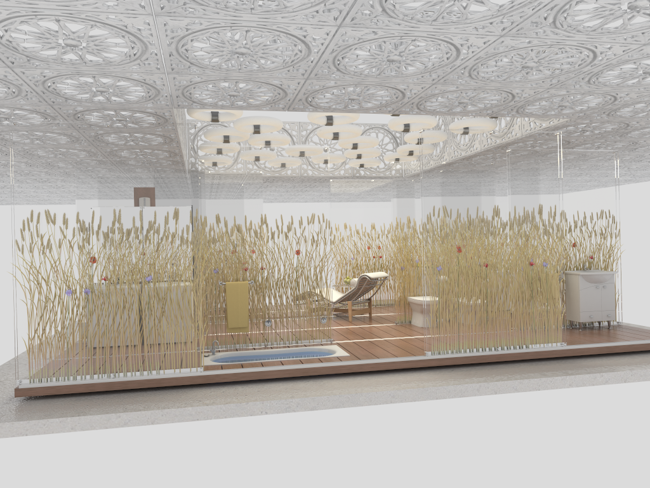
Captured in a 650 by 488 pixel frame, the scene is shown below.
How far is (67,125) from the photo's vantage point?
563 centimetres

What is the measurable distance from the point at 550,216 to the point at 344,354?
2.97 meters

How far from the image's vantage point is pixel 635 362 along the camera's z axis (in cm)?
662

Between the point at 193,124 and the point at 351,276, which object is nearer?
the point at 193,124

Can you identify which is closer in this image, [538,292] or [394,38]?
[394,38]

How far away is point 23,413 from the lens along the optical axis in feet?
16.9

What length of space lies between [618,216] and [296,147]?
495cm

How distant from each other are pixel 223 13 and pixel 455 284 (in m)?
4.12

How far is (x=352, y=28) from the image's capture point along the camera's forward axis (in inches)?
153

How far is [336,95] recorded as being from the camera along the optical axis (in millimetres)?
5619

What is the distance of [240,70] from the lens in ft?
15.6

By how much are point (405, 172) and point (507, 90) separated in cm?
351

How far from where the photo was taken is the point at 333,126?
8464 millimetres

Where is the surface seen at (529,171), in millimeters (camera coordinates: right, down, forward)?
(2436, -867, 6719)

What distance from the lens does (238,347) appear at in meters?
7.22

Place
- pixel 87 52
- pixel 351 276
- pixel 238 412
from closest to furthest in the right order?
1. pixel 87 52
2. pixel 238 412
3. pixel 351 276

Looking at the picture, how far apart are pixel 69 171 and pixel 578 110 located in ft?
18.5

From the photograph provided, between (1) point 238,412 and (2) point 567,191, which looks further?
(2) point 567,191

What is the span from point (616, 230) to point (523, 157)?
2.75 meters

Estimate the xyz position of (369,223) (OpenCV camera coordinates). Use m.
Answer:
(0.91, -0.41, 11.50)

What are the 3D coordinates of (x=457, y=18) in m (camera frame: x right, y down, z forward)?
(0.88, -1.50, 3.75)

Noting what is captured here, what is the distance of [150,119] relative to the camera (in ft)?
21.4

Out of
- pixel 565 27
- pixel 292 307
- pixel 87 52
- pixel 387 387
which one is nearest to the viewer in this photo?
pixel 565 27
